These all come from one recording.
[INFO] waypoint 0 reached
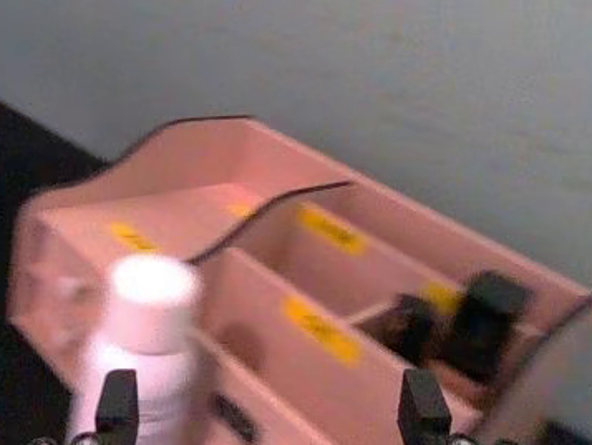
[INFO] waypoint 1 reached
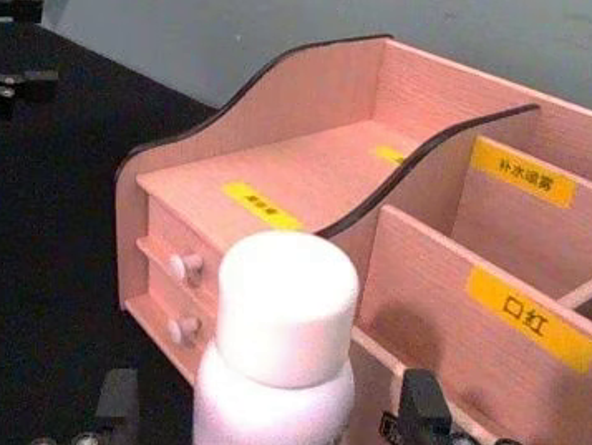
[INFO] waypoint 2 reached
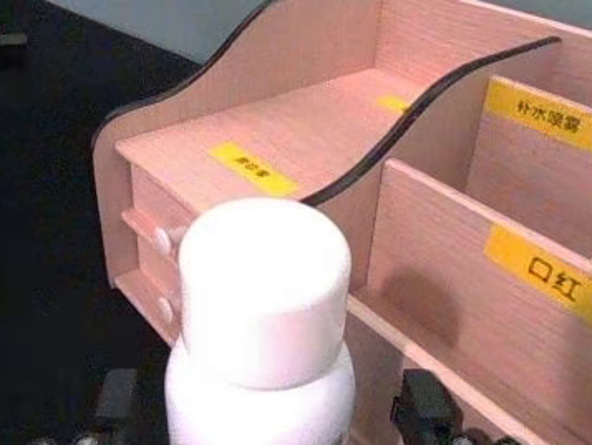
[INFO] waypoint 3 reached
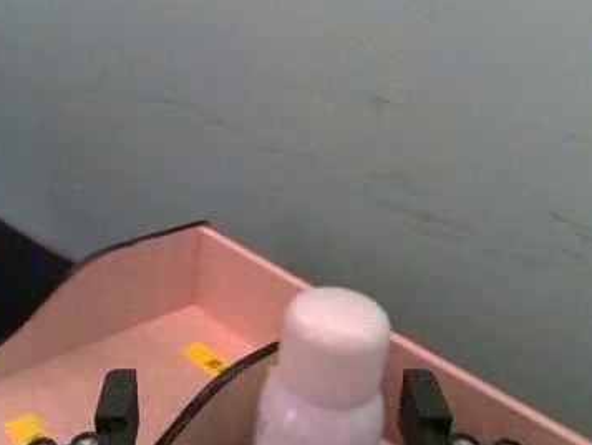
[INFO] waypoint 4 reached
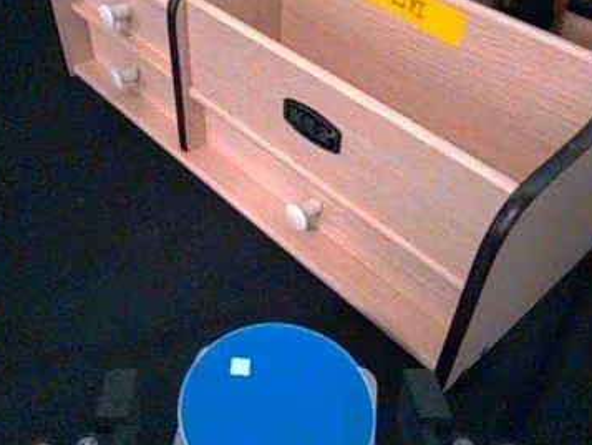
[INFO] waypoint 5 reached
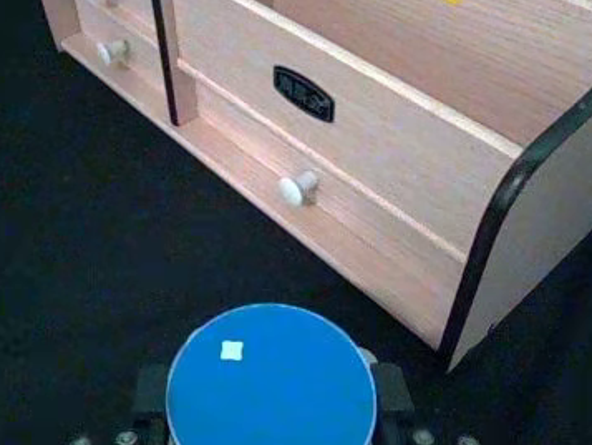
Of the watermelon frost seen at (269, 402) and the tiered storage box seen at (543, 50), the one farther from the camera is the tiered storage box.
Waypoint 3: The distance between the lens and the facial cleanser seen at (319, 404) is 216 mm.
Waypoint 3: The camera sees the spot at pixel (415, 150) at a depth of 378 mm.
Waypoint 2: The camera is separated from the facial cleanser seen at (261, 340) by 125 mm.
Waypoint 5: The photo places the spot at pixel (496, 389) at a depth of 234 mm.
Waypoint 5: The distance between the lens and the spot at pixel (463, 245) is 212 mm.
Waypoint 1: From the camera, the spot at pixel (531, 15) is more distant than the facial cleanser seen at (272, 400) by 249 mm.
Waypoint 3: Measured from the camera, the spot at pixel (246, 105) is 439 mm away.
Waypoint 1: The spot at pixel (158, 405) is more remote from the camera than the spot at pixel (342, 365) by 140 mm.
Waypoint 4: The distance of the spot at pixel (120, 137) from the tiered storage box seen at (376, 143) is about 173 mm.
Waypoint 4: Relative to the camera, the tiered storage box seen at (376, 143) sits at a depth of 224 mm.
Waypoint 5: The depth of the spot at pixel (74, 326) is 249 mm.
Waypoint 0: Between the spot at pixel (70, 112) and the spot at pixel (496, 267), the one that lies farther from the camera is the spot at pixel (70, 112).
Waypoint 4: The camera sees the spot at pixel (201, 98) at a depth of 295 mm.
